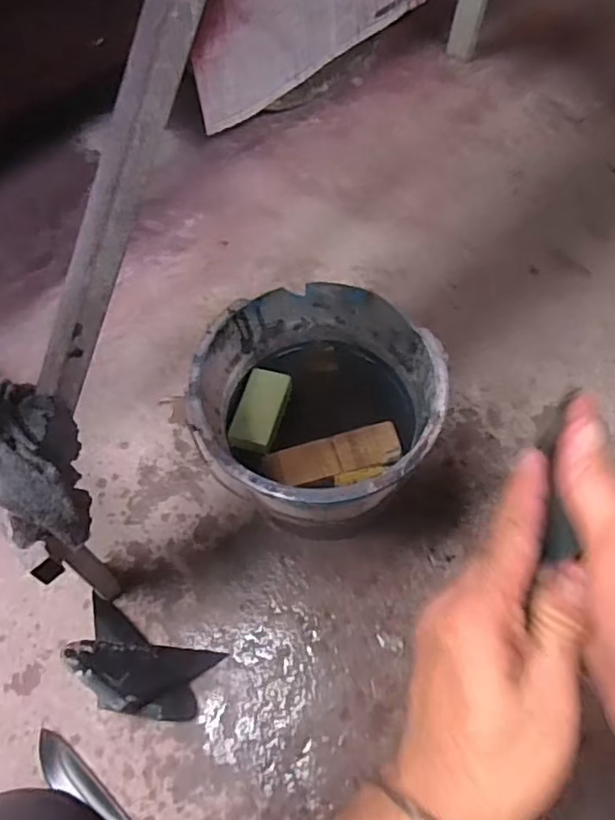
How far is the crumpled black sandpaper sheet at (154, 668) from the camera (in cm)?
70.0
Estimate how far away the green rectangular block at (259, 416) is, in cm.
70.5
